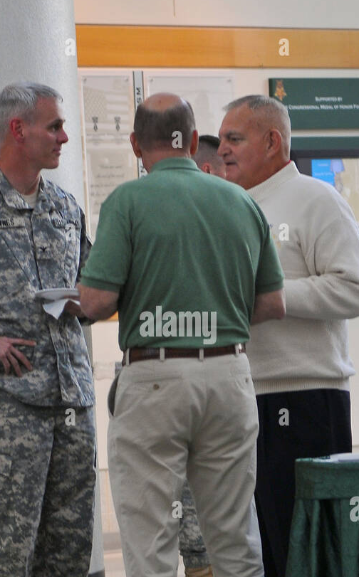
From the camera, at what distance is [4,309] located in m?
6.87

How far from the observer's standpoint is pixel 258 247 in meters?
6.38

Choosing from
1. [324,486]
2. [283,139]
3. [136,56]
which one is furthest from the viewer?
[136,56]

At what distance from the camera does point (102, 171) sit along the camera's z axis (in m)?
13.5

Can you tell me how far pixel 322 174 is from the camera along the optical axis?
14476 mm

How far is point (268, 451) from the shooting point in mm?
6940

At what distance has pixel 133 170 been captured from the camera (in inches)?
535

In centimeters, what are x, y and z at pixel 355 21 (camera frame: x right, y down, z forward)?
(100, -152, 1480)

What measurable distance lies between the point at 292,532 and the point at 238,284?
0.63 m

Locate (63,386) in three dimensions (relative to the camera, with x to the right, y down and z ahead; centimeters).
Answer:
(-31, 26, 684)

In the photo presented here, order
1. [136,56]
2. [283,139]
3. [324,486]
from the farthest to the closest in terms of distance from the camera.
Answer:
[136,56] > [283,139] > [324,486]

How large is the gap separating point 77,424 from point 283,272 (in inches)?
27.1

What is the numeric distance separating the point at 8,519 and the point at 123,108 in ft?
23.1

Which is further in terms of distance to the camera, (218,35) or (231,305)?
(218,35)

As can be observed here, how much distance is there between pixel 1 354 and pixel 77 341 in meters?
0.41

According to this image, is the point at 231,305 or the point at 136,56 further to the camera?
the point at 136,56

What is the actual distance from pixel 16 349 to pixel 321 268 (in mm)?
852

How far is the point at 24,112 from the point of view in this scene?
274 inches

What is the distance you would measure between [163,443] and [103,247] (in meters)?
0.49

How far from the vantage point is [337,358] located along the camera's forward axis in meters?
6.92

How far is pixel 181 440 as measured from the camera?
6.18 m

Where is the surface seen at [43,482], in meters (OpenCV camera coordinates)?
(-0.36, 0.51, 6.84)
